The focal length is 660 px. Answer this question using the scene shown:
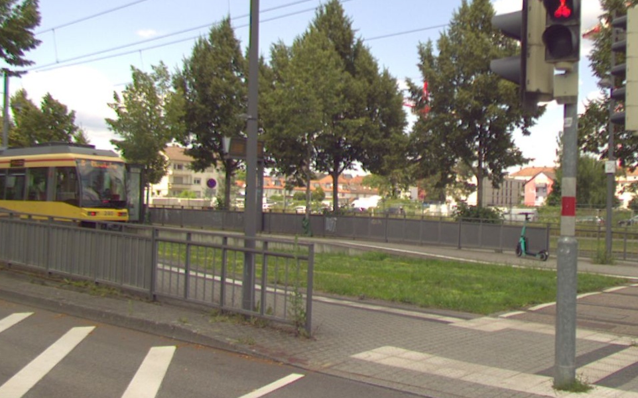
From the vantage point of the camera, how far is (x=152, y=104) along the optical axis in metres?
29.8

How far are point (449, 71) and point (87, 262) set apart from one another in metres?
23.7

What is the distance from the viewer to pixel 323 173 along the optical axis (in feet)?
131

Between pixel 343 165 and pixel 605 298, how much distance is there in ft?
97.6

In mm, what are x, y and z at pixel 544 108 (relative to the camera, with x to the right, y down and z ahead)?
(10909, -4285, 31200)

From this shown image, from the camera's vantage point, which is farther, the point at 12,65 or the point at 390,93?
the point at 390,93

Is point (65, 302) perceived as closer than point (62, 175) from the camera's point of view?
Yes

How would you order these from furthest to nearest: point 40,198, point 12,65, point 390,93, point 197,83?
point 197,83
point 390,93
point 40,198
point 12,65

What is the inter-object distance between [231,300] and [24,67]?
9.30 m

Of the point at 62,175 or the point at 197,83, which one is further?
the point at 197,83

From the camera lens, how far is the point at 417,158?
34605 mm

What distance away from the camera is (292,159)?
40.6m

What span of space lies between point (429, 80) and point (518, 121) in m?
5.25

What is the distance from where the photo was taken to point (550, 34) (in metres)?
4.95

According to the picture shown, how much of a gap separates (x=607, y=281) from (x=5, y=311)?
1050cm

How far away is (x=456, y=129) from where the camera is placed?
3340 centimetres

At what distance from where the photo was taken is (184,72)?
144 feet

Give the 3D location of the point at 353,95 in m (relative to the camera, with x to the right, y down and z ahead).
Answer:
(1.85, -5.26, 34.72)

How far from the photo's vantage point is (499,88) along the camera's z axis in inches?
1193

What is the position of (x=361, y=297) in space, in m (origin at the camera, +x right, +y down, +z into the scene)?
(0.66, 1.47, 10.08)

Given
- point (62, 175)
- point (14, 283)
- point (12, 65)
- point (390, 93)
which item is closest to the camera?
point (14, 283)

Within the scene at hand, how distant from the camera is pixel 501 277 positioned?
13.9m

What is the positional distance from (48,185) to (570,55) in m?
23.6
